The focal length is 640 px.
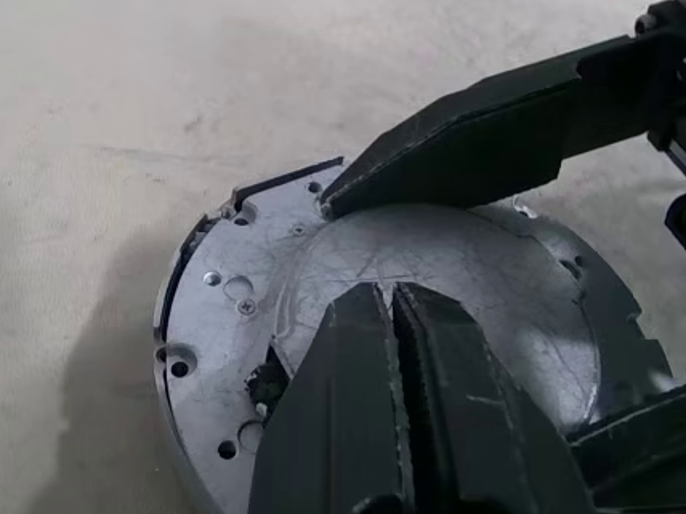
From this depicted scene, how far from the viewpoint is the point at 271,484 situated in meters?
0.060

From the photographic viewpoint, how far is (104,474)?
12.9cm

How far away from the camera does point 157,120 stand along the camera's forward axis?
0.187 meters

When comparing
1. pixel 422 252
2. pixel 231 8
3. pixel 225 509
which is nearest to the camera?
pixel 225 509

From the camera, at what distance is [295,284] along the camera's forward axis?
0.374 ft

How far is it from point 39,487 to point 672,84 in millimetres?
153

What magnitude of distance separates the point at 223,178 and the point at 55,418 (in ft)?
0.261

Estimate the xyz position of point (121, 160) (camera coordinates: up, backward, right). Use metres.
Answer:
(0.028, -0.176, -0.064)

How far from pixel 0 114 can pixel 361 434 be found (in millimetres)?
166

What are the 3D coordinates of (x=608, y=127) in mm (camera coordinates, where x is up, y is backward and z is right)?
(27, -130, 55)

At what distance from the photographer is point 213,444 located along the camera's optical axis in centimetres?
10.1

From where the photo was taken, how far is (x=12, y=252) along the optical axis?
0.153 meters

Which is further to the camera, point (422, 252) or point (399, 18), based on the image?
point (399, 18)

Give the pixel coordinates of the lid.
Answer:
(455, 292)

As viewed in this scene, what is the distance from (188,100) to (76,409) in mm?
103

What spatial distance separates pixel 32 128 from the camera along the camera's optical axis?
0.177m

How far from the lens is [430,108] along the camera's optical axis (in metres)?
0.122

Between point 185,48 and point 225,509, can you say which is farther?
point 185,48
